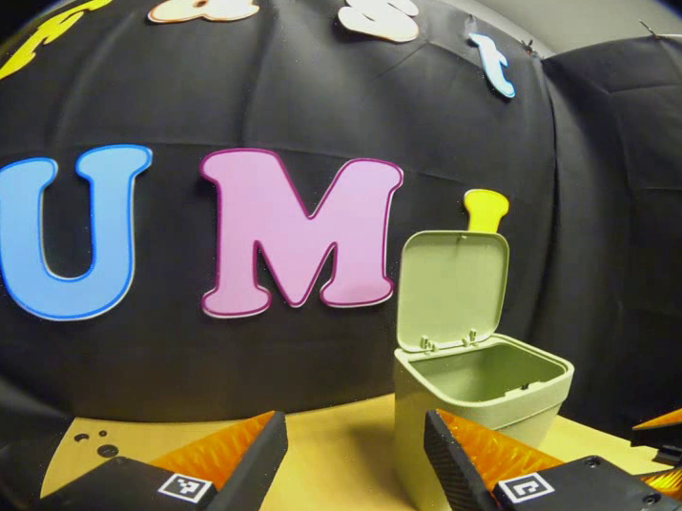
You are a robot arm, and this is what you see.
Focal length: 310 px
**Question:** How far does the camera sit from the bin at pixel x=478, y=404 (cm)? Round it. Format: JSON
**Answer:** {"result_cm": 24}

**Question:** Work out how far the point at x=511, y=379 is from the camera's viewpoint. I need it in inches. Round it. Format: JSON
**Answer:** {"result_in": 16}

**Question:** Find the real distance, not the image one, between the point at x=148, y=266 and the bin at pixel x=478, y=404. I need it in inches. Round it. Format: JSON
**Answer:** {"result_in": 19}

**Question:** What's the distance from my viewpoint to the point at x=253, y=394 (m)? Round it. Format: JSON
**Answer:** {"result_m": 0.52}

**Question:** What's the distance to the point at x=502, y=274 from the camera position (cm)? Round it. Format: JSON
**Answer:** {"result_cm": 46}

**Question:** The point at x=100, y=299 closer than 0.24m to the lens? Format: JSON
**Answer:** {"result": false}

